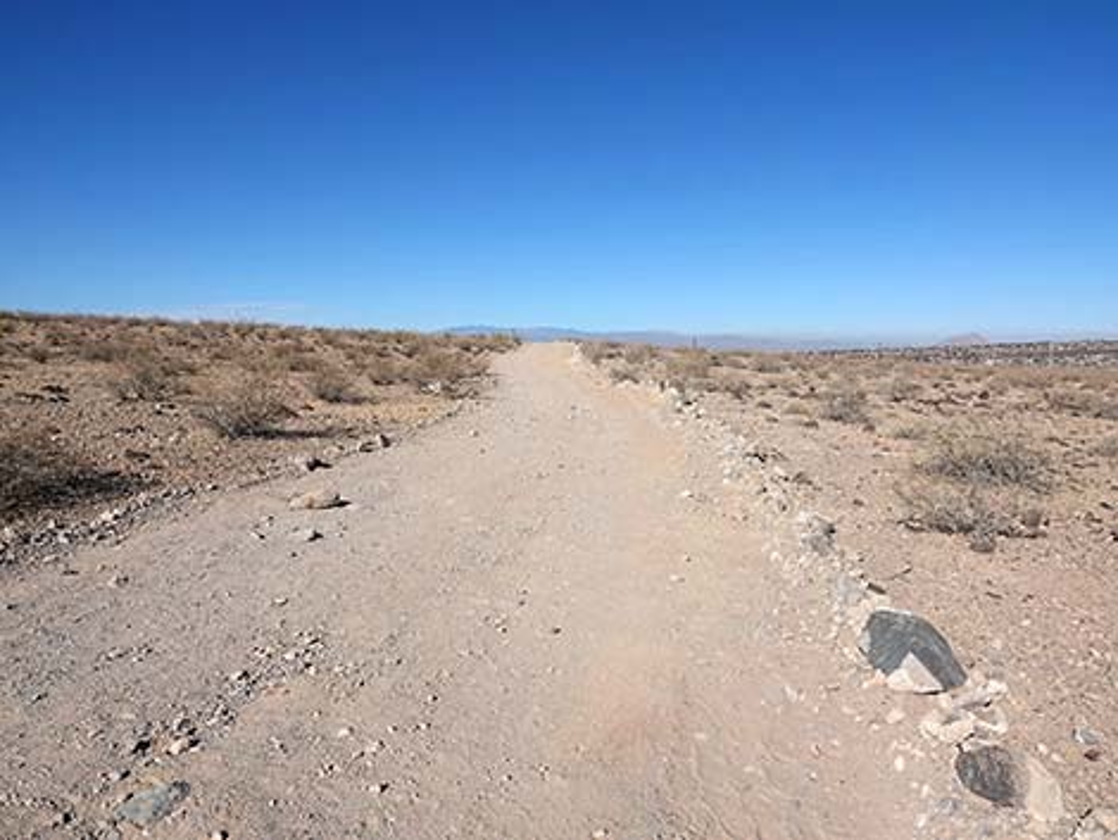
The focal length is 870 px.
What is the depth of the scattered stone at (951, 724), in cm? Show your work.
Edges: (920, 725), (975, 728)
Physical span ≈ 30.2 cm
Span in the image = √((975 − 920)² + (728 − 725)²) = 55 px
Depth = focal length × physical span ÷ span in the image = 870 × 30.2 ÷ 55 = 477.7 cm
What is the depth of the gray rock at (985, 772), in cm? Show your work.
Edges: (955, 772), (1022, 772)
Physical span ≈ 32.8 cm
Span in the image = 1022 − 955 = 67 px
Depth = focal length × physical span ÷ span in the image = 870 × 32.8 ÷ 67 = 425.9 cm
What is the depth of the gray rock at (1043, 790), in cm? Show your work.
Edges: (1036, 759), (1048, 822)
Physical span ≈ 30.4 cm
Span in the image = √((1048 − 1036)² + (822 − 759)²) = 64 px
Depth = focal length × physical span ÷ span in the image = 870 × 30.4 ÷ 64 = 413.2 cm
